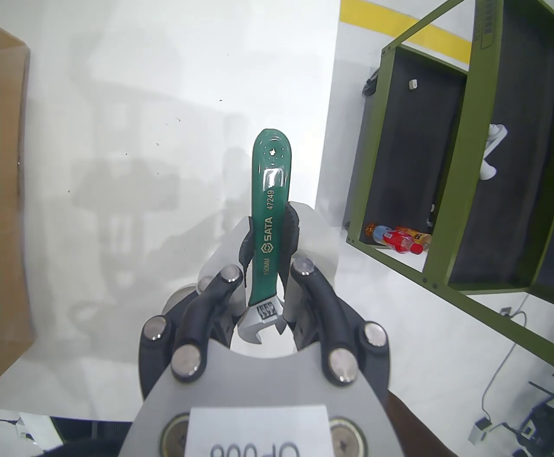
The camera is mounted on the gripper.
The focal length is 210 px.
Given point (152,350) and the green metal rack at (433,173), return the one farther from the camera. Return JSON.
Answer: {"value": "green metal rack at (433,173)"}
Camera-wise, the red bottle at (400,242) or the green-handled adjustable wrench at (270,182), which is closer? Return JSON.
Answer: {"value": "green-handled adjustable wrench"}
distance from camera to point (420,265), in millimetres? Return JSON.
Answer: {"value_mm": 985}
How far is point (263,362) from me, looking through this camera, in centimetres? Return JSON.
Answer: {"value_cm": 5.9}
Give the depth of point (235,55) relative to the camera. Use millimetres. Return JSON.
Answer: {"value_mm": 140}
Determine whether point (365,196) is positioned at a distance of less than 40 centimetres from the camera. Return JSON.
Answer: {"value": false}
